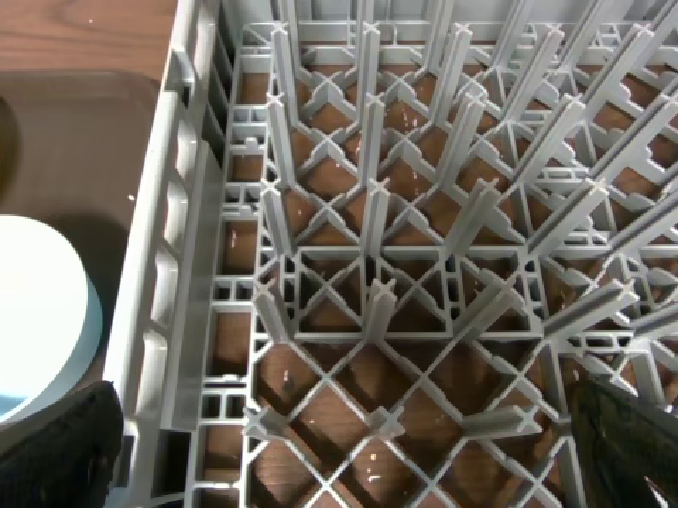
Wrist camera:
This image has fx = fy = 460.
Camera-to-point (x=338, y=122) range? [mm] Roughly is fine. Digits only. 342
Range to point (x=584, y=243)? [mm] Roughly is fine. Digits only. 295
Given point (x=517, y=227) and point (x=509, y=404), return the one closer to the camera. point (x=509, y=404)
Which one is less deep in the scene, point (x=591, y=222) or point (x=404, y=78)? point (x=591, y=222)
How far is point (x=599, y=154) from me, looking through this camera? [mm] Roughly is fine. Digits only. 327
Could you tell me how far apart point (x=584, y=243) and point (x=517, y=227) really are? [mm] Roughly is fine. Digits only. 42
